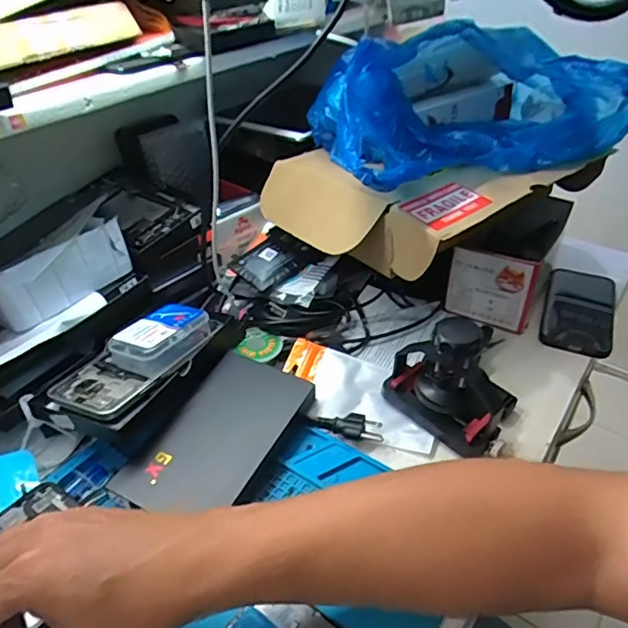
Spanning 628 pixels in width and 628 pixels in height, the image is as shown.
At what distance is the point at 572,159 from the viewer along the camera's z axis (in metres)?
0.537

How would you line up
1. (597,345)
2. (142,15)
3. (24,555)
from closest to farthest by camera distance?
1. (24,555)
2. (142,15)
3. (597,345)

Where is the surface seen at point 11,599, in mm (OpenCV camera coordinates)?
(-157, 148, 281)

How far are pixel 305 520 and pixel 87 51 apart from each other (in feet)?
1.443

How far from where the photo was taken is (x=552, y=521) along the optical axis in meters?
0.311

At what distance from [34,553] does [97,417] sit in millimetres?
163

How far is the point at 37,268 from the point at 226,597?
34.7cm

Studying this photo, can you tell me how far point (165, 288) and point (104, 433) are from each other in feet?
0.693

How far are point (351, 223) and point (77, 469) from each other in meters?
0.336

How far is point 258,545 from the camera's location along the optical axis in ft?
1.010

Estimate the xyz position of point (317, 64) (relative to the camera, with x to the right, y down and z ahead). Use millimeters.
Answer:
(6, -391, 845)

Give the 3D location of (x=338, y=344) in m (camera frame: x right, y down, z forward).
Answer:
(0.027, 0.034, 0.605)

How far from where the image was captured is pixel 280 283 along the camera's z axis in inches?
25.03

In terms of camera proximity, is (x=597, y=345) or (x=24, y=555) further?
(x=597, y=345)

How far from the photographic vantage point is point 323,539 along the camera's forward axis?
313 millimetres

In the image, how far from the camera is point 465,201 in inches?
20.20

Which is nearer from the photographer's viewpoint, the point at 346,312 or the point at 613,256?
the point at 346,312

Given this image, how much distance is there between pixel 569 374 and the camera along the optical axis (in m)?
0.568

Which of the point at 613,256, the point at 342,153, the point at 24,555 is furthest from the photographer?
the point at 613,256

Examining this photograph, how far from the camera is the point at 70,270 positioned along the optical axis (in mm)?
526

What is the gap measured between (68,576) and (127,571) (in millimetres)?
29

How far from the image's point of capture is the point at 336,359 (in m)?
0.560

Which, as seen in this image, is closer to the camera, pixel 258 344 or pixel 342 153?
pixel 342 153
